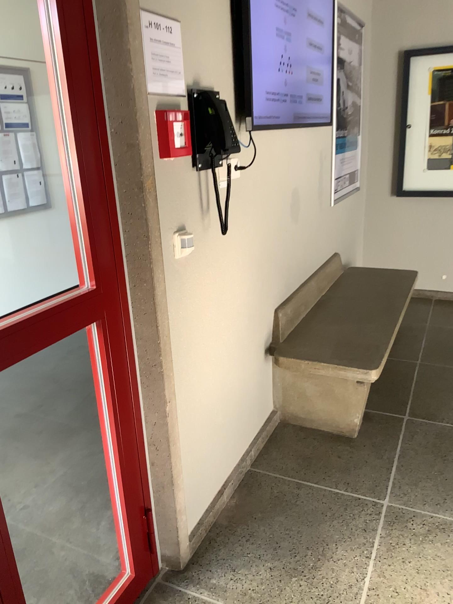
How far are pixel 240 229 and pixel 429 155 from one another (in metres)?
2.67

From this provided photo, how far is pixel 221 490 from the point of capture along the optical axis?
7.11 ft

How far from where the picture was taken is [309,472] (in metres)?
2.30

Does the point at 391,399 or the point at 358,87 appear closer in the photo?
the point at 391,399

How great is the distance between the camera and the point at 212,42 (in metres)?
1.74

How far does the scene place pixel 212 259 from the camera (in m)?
1.91

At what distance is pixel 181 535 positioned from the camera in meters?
1.79

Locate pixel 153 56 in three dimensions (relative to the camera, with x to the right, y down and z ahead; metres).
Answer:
(-0.21, -0.69, 1.42)

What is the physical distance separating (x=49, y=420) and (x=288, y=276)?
5.10ft

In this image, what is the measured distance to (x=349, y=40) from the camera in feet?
11.8

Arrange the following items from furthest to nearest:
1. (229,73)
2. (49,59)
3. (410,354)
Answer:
1. (410,354)
2. (229,73)
3. (49,59)

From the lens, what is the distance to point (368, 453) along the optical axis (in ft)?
7.91

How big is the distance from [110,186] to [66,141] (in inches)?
6.7

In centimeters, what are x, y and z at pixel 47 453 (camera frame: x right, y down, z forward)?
(-90, 77, 253)

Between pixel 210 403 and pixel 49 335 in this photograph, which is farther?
pixel 210 403

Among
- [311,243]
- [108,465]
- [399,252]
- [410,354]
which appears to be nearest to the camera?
[108,465]

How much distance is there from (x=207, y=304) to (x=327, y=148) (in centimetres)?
181

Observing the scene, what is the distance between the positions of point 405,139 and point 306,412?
8.63 ft

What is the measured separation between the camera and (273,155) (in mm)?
2412

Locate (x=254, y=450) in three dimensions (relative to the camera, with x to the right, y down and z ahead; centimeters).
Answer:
(13, 73, 244)

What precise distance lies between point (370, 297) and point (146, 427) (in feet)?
6.38

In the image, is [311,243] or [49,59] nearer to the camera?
[49,59]

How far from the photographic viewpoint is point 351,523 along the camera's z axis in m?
1.98
